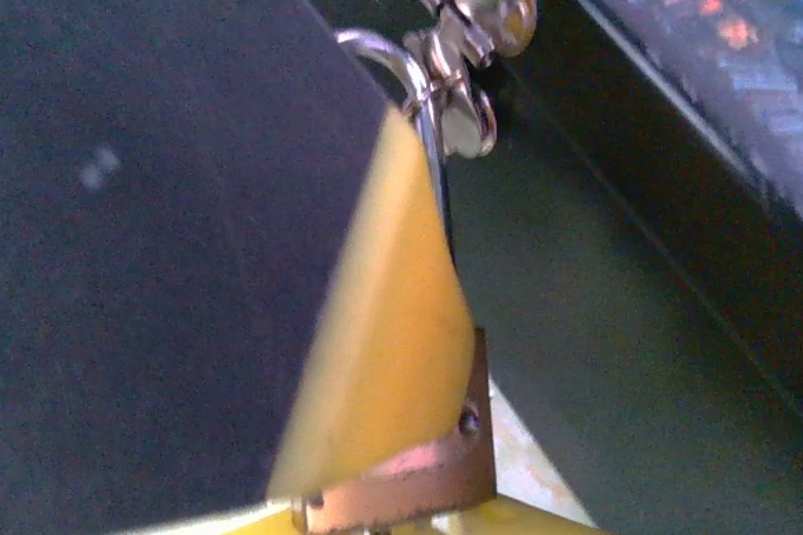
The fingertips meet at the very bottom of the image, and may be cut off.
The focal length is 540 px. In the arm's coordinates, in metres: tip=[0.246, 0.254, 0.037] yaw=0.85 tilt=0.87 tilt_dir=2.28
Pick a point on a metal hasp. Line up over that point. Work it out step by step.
Metal hasp: pixel (444, 473)
Spot straight below the gripper: (405, 511)
Offset right in the picture ≈ 0.002 m
Offset up in the picture ≈ 0.003 m
Picture right, in the arm's axes = (cos(yaw), sin(yaw)) = (cos(0.85), sin(0.85)) = (0.660, 0.751)
Picture up, in the arm's axes = (-sin(yaw), cos(yaw)) = (-0.751, 0.660)
Move = offset right * picture right + offset up * picture up = 0.002 * (0.660, 0.751) + 0.003 * (-0.751, 0.660) = (-0.001, 0.003) m
Target = tip + move = (0.246, 0.254) + (-0.001, 0.003) = (0.245, 0.257) m
Length of the move = sqrt((-0.001)^2 + 0.003^2) = 0.003 m
Lined up before the move (within 0.02 m)? 0.003 < 0.02, so yes
